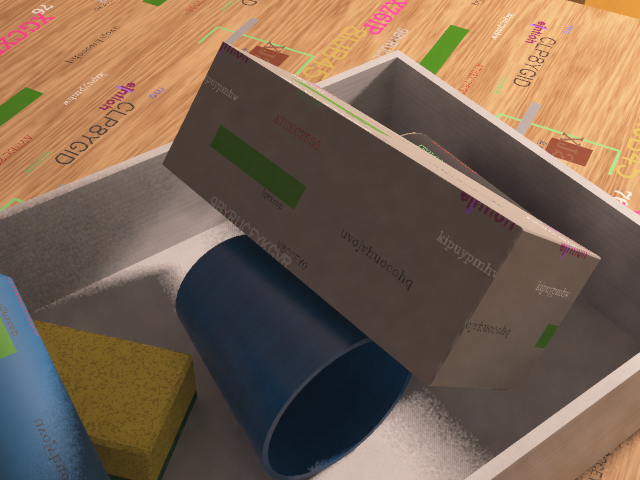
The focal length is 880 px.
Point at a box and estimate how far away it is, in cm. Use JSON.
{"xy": [379, 225], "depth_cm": 37.2}
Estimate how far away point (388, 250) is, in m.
0.367
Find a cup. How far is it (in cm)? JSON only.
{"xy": [278, 353], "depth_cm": 38.0}
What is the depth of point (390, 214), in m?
0.369
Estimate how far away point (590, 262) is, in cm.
38.6
